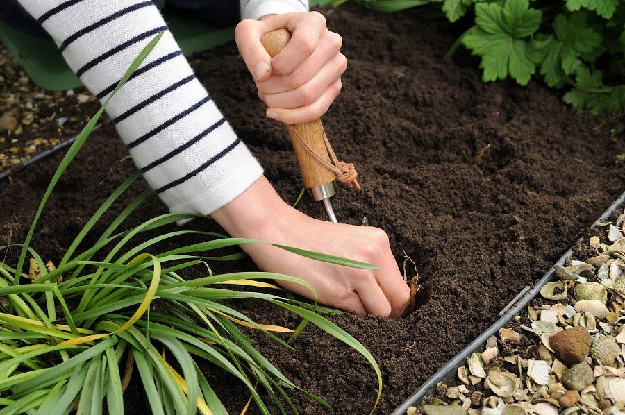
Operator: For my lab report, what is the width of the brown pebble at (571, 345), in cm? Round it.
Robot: about 4cm
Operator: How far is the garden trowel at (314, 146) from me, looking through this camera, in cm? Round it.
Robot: about 95cm
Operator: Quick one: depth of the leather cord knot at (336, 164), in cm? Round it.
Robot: about 98cm
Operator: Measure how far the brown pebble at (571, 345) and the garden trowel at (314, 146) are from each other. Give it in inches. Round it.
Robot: about 12in
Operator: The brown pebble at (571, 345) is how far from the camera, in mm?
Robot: about 886mm
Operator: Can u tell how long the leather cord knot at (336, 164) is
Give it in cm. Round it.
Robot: about 9cm
